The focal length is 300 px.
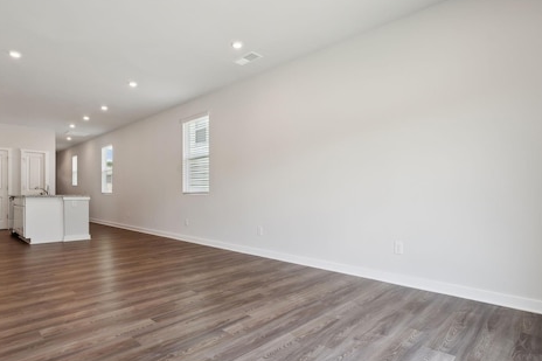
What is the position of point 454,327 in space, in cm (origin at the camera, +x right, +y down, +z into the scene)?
(128, 104, 217)

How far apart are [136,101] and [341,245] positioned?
4.69m

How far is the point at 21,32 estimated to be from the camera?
3218 mm

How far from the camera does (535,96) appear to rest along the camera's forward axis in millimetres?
2574

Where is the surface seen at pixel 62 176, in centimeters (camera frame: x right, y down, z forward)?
(-814, -12, 1118)

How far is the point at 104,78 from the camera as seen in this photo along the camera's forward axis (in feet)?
15.2

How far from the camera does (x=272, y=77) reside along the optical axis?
4.44 metres

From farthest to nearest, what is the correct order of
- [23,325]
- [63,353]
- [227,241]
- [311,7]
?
[227,241] > [311,7] > [23,325] > [63,353]

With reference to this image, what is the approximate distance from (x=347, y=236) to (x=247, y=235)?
1.68 meters

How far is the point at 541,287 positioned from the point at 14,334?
3851 millimetres

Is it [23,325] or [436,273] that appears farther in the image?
[436,273]

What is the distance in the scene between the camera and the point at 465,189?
283 cm

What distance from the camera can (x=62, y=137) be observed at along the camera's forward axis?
892 centimetres

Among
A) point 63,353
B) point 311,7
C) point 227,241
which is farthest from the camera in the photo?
point 227,241

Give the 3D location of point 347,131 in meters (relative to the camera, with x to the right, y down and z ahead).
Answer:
(0.87, -0.56, 3.61)

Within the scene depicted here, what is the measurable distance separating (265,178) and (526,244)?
290cm

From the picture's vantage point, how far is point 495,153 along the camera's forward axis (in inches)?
106

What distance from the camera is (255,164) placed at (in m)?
4.59

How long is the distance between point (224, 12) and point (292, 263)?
9.91 ft

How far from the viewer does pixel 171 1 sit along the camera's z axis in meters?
2.85

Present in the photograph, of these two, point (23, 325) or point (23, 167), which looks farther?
point (23, 167)

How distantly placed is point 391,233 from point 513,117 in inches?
55.7

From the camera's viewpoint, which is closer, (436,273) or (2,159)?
(436,273)
